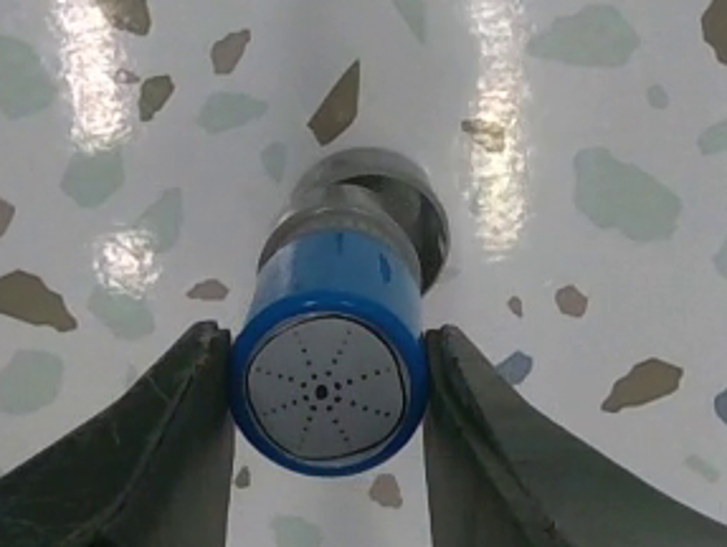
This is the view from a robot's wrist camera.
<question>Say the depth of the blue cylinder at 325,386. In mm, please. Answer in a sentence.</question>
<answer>The camera depth at the blue cylinder at 325,386 is 125 millimetres.</answer>
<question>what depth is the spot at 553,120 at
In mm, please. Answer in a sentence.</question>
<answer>From where the picture was taken, the spot at 553,120 is about 208 millimetres away.</answer>
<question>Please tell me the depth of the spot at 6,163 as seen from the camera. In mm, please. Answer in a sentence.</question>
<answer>Judging by eye, the spot at 6,163 is 203 millimetres from the camera.</answer>
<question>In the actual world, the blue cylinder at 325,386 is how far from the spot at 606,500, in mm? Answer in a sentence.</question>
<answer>The distance separating the blue cylinder at 325,386 and the spot at 606,500 is roughly 51 millimetres.</answer>
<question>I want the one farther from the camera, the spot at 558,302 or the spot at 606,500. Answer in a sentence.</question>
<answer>Of the two, the spot at 558,302 and the spot at 606,500, the farther is the spot at 558,302.</answer>
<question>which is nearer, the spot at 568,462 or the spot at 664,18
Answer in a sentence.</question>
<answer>Comparing how far the spot at 568,462 and the spot at 664,18 are from the camera, the nearer is the spot at 568,462.</answer>
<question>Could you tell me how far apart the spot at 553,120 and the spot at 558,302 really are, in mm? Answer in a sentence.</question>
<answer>From the spot at 553,120 to the spot at 558,302 it is 42 millimetres.</answer>
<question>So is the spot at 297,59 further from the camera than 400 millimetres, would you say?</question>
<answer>no</answer>
